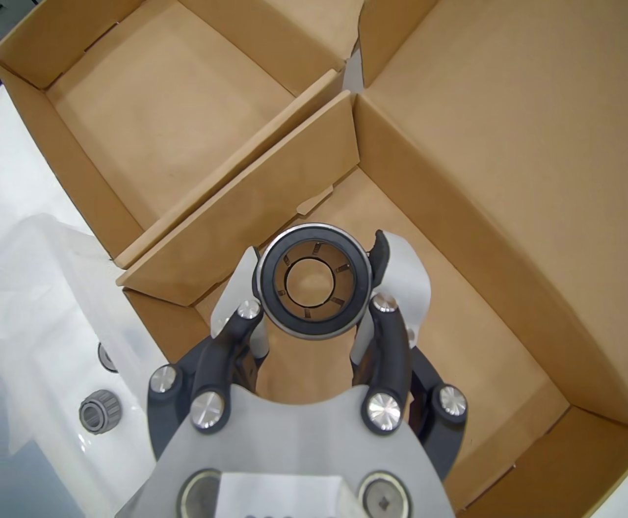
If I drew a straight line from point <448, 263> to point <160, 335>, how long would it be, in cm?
22.8 centimeters

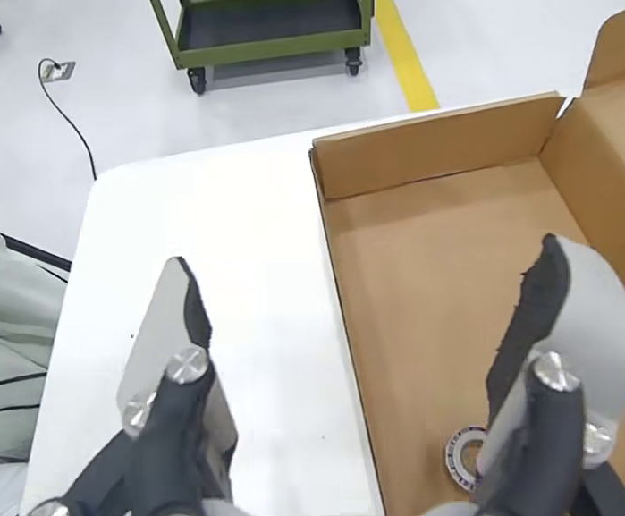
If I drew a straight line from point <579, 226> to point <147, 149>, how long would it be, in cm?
132.0 centimeters

